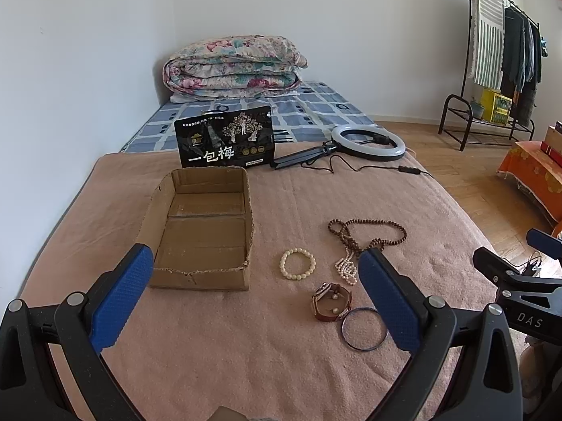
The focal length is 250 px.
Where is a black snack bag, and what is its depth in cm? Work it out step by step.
Position in the image: (237, 138)
Edges: (177, 144), (272, 134)
Size in the image = √((272 - 177)² + (144 - 134)²) = 96 px
True size ≈ 23.3 cm
Distance from the camera = focal length · true size / size in the image = 250 · 23.3 / 96 = 60.7 cm
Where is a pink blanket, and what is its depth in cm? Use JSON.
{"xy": [188, 354], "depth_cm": 25.1}
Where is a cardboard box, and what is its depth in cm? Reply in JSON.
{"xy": [197, 223], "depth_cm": 45.4}
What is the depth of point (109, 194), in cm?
53.7
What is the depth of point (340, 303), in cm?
30.8
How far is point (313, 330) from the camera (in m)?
0.28
